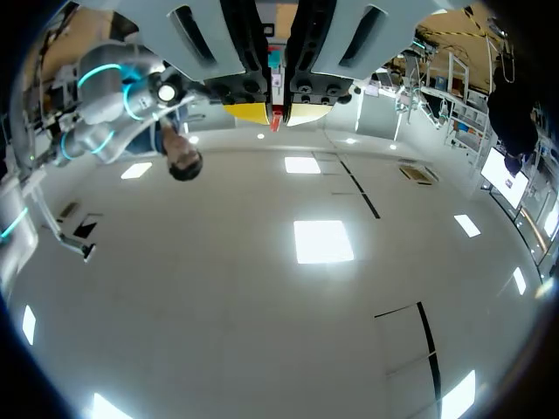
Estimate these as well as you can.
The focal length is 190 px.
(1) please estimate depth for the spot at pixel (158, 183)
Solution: It's roughly 2.89 meters from the lens.
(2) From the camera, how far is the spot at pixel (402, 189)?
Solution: I'd estimate 2.76 meters.
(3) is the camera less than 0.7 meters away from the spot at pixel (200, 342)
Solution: Nope
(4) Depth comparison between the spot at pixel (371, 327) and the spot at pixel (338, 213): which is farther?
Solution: I'd go with the spot at pixel (338, 213).
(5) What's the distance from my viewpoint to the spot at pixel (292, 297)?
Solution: About 1.43 meters.
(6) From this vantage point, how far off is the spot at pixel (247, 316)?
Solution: Roughly 1.28 meters.
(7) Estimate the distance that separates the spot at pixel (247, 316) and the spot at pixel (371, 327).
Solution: Just about 1.04 meters.
